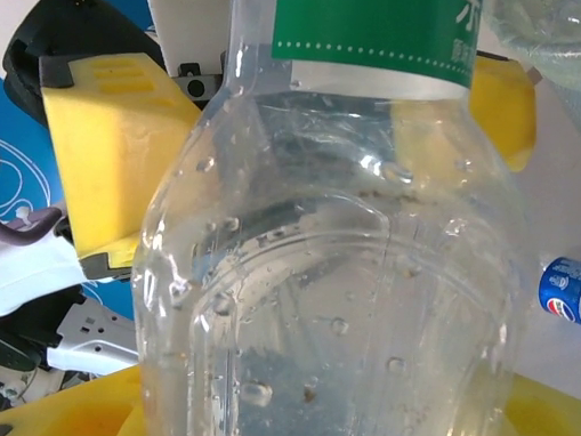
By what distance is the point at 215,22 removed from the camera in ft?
0.51

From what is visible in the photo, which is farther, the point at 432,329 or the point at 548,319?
the point at 548,319

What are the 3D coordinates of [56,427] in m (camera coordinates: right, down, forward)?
(-0.034, 0.030, 0.065)

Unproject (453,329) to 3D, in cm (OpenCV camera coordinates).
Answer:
(2.5, 1.7, 6.8)

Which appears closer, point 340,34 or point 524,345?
point 340,34

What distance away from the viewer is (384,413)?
2.56 inches

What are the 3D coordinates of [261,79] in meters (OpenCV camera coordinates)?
(-0.005, -0.024, 0.078)

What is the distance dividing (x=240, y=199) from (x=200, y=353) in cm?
2.4

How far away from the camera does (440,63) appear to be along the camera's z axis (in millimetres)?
74

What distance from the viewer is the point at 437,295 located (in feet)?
0.22

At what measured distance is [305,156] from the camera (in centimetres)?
7.3

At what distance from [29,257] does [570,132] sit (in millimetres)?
627

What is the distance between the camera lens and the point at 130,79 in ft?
0.33

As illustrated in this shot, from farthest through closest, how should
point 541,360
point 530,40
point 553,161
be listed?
point 553,161
point 541,360
point 530,40

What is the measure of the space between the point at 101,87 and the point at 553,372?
1.511ft

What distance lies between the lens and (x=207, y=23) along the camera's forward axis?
154mm

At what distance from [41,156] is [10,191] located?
0.226 ft

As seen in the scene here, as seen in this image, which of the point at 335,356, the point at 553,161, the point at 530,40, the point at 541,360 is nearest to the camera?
the point at 335,356

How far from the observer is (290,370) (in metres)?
0.07

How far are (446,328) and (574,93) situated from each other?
27.6 centimetres

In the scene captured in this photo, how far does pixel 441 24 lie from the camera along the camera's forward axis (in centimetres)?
7.3

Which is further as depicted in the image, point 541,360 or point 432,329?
point 541,360

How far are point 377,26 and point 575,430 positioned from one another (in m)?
0.07
